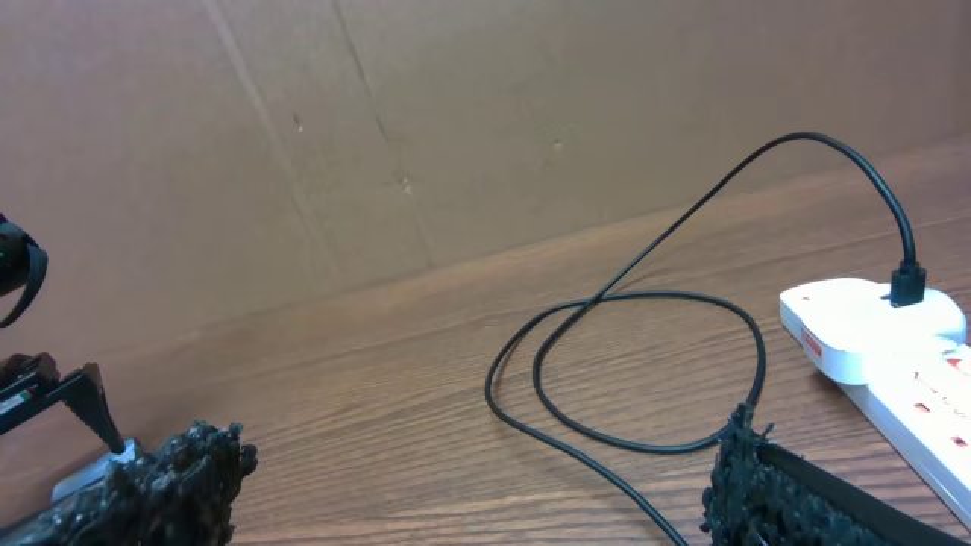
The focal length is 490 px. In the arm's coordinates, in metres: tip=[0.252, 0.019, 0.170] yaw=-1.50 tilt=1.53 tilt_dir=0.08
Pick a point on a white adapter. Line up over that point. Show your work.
White adapter: at (888, 349)
Going straight down, the gripper lands: below the image
Error right in the image ≈ 0.182 m
Error up in the image ≈ 0.146 m
Image right, in the arm's axes = (cos(yaw), sin(yaw)) = (cos(-1.50), sin(-1.50)) = (0.071, -0.997)
Image up, in the arm's axes = (-sin(yaw), cos(yaw)) = (0.997, 0.071)
Move = error right · image right + error up · image up = 0.182 · (0.071, -0.997) + 0.146 · (0.997, 0.071) = (0.158, -0.171) m
Target = tip + move = (0.252, 0.019) + (0.158, -0.171) = (0.410, -0.152) m
Distance to move = √(0.158² + (-0.171)²) = 0.233 m
Lined up before moving (within 0.02 m)? 0.233 ≥ 0.02, so no
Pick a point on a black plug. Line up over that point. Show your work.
Black plug: at (908, 279)
Going straight down, the gripper lands: below the image
Error right in the image ≈ 0.201 m
Error up in the image ≈ 0.161 m
Image right, in the arm's axes = (cos(yaw), sin(yaw)) = (cos(-1.50), sin(-1.50)) = (0.071, -0.997)
Image up, in the arm's axes = (-sin(yaw), cos(yaw)) = (0.997, 0.071)
Move = error right · image right + error up · image up = 0.201 · (0.071, -0.997) + 0.161 · (0.997, 0.071) = (0.175, -0.189) m
Target = tip + move = (0.252, 0.019) + (0.175, -0.189) = (0.427, -0.170) m
Distance to move = √(0.175² + (-0.189)²) = 0.258 m
Lined up before moving (within 0.02 m)? 0.258 ≥ 0.02, so no
